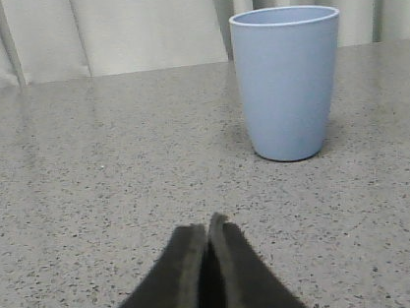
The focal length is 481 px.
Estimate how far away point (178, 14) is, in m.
0.65
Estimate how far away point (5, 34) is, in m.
0.65
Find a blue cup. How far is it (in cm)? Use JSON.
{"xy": [284, 84], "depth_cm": 33.0}
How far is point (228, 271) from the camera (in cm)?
9.4
